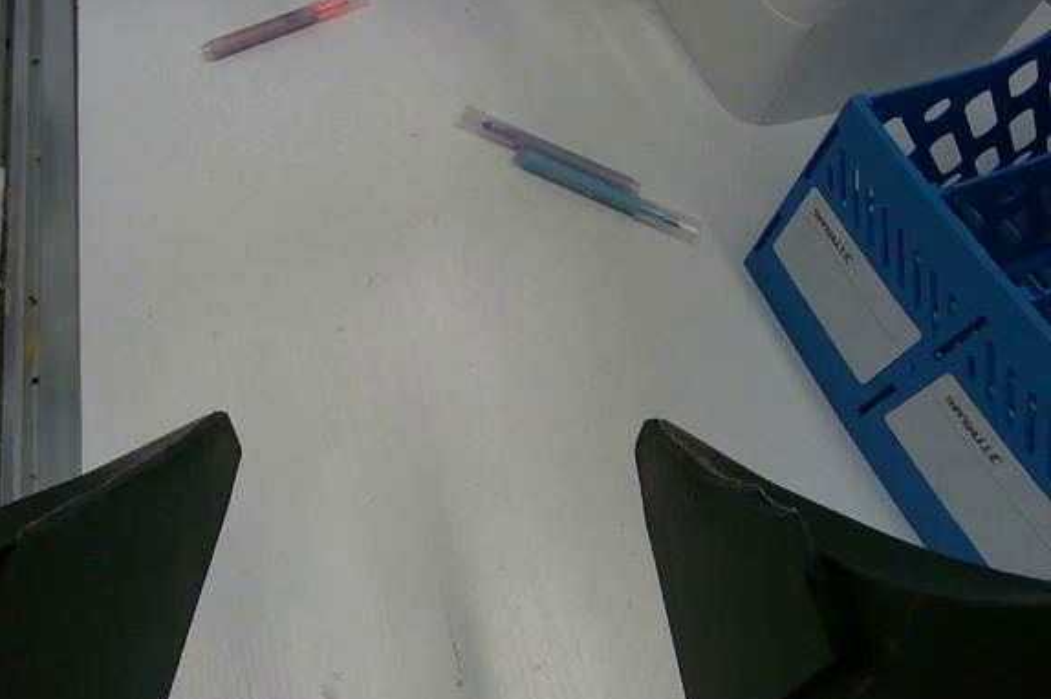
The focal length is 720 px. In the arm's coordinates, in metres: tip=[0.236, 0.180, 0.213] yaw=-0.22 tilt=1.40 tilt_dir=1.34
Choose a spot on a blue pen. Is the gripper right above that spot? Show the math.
Blue pen: pixel (531, 161)
Spot straight below the gripper: (421, 609)
Gap right in the picture ≈ 0.055 m
Gap up in the picture ≈ 0.256 m
Picture right, in the arm's axes = (cos(yaw), sin(yaw)) = (cos(-0.22), sin(-0.22)) = (0.976, -0.218)
Picture up, in the arm's axes = (-sin(yaw), cos(yaw)) = (0.218, 0.976)
Move = gap right × picture right + gap up × picture up = 0.055 × (0.976, -0.218) + 0.256 × (0.218, 0.976) = (0.109, 0.238) m
Target = tip + move = (0.236, 0.180) + (0.109, 0.238) = (0.345, 0.418) m
Length of the move = √(0.109² + 0.238²) = 0.262 m
Lined up (within 0.02 m)? 0.262 ≥ 0.02, so no
